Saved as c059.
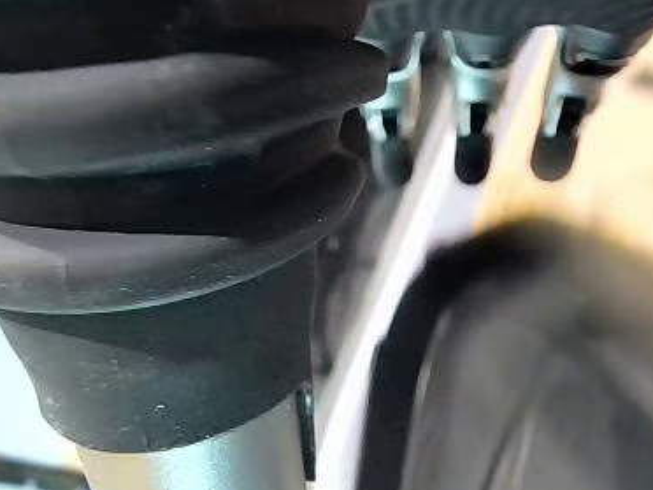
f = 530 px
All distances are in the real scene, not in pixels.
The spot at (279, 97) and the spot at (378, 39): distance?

Just about 5.0 cm.

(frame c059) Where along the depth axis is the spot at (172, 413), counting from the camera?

The camera is 6.5 cm from the spot at (172, 413).

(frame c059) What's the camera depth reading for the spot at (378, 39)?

Around 9.3 cm.

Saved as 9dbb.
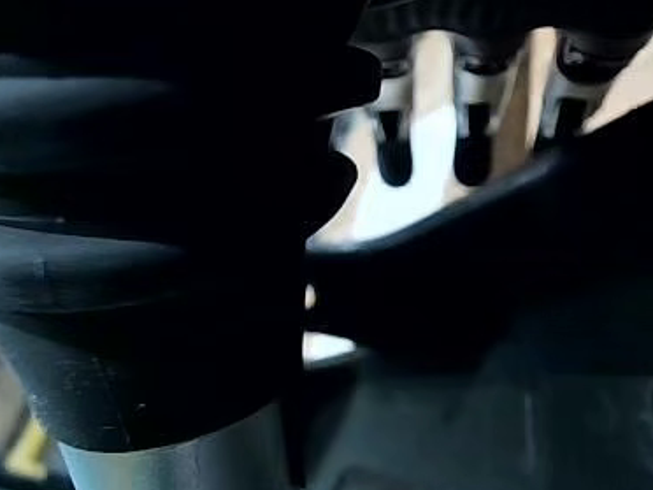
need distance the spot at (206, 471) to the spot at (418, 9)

Roughly 7.3 cm.

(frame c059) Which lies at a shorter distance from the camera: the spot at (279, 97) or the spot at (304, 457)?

Closer: the spot at (279, 97)

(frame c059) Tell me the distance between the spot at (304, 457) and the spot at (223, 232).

roughly 4.3 cm

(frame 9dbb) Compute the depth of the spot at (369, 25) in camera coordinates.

Looks like 9.1 cm.

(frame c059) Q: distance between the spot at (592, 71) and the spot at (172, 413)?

10.7 cm or so.

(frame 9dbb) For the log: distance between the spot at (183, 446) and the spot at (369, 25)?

Roughly 7.1 cm.

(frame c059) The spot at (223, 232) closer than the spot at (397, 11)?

yes

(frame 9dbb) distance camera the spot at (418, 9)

About 8.3 cm from the camera.

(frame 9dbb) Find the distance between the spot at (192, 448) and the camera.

Close to 6.6 cm.

